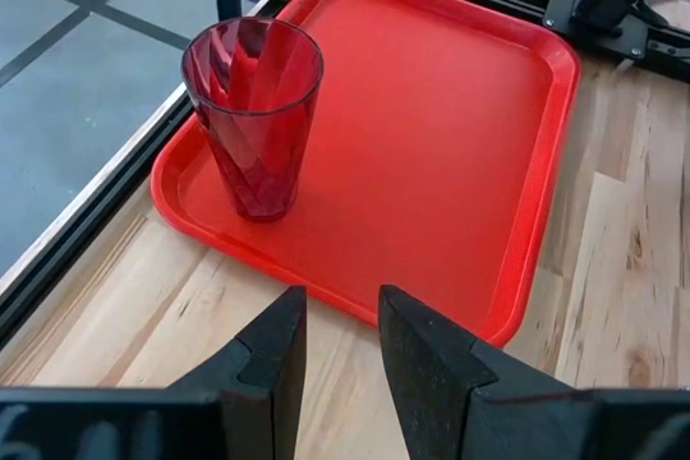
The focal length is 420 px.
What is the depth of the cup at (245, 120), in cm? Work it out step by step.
Real span ≈ 8.0 cm
Edges: (207, 136), (317, 93)
Span in the image = √((317 - 207)² + (136 - 93)²) = 118 px
Depth = focal length × real span / span in the image = 420 × 8.0 / 118 = 28.5 cm
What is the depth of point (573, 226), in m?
0.411
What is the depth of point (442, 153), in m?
0.442
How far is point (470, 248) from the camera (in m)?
0.391
